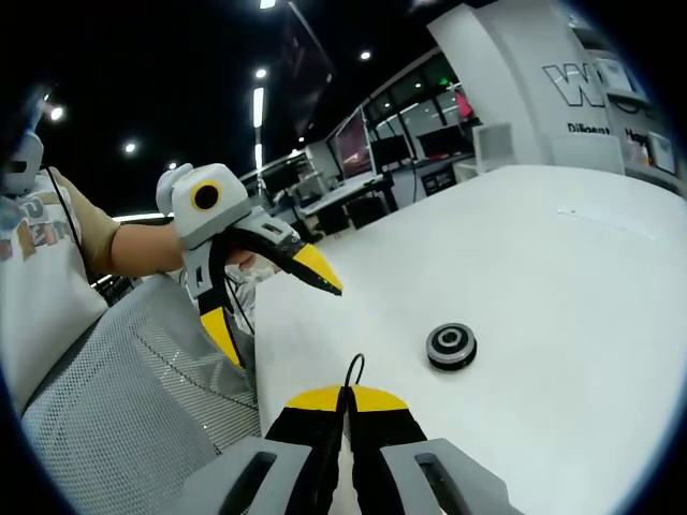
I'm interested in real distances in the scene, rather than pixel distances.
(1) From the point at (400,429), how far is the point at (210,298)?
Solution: Approx. 0.168 m
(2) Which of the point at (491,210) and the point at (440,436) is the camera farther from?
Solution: The point at (491,210)
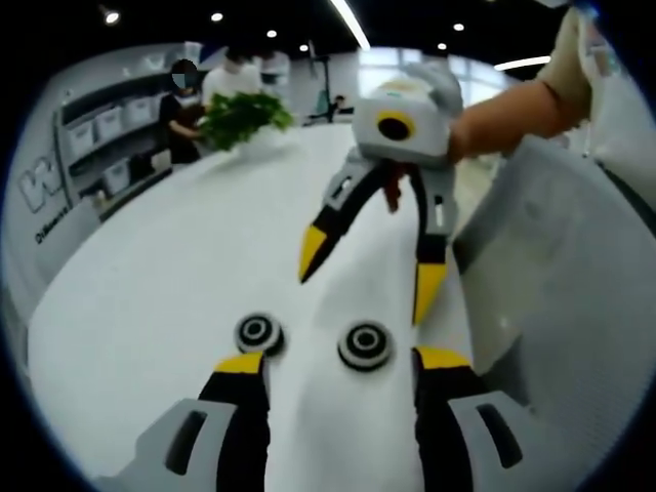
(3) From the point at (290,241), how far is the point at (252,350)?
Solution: Approx. 0.173 m
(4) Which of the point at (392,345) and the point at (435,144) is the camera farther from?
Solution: The point at (392,345)
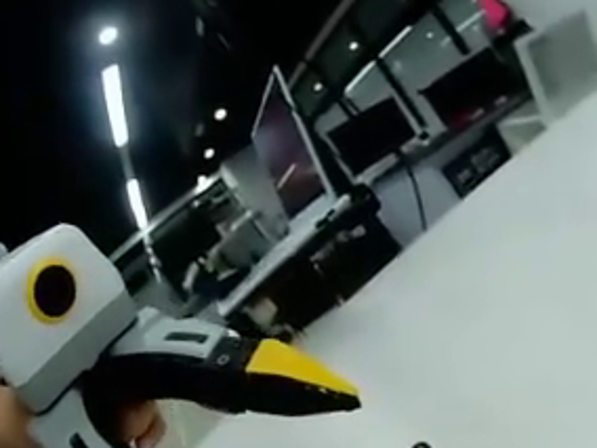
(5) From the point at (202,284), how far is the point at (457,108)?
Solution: Approx. 2.419 m
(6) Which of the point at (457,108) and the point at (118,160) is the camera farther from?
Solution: The point at (118,160)
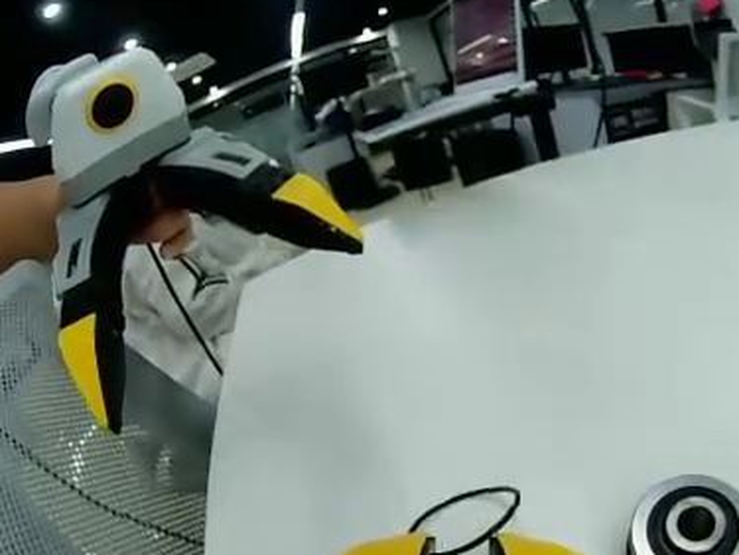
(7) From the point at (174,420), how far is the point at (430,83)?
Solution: Approx. 4.791 m
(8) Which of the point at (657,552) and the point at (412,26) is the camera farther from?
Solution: The point at (412,26)
